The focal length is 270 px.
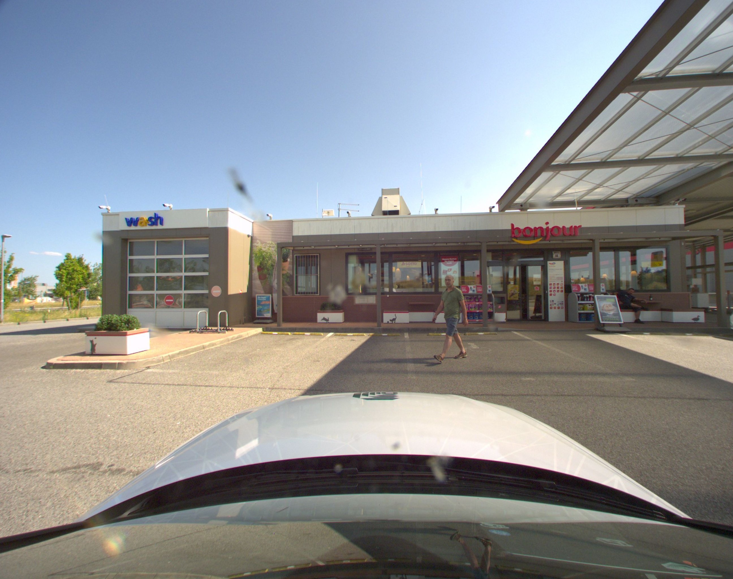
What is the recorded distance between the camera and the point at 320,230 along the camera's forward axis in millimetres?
11723

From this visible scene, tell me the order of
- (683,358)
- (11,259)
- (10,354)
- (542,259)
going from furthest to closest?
(11,259)
(542,259)
(10,354)
(683,358)

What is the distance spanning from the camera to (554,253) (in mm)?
10723

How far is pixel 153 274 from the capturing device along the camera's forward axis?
1280 cm

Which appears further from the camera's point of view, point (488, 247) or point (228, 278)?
point (488, 247)

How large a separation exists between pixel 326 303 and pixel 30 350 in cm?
813

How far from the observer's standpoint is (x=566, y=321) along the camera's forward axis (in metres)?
10.6

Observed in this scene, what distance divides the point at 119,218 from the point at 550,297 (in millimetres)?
17023

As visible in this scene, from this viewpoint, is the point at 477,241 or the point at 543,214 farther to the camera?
the point at 543,214

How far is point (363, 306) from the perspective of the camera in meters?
11.4

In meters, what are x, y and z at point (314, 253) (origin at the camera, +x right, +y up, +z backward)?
(-2.43, 1.43, -11.66)

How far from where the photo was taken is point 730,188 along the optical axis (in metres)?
13.0

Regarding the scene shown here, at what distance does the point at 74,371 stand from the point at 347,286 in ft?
26.6

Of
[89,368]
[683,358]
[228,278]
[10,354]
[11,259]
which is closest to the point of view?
[89,368]

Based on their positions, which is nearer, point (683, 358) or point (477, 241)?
point (683, 358)

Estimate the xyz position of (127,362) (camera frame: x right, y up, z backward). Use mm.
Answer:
(-4690, -1415, -5257)

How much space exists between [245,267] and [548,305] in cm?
1225

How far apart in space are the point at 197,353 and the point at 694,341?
12.5 metres

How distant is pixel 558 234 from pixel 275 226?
1162cm

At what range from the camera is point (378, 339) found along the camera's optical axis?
26.6 feet

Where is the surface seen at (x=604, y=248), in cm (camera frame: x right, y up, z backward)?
(909, 153, -1070)

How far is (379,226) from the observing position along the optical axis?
37.8 ft

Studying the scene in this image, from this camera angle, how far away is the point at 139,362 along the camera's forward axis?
5300 millimetres
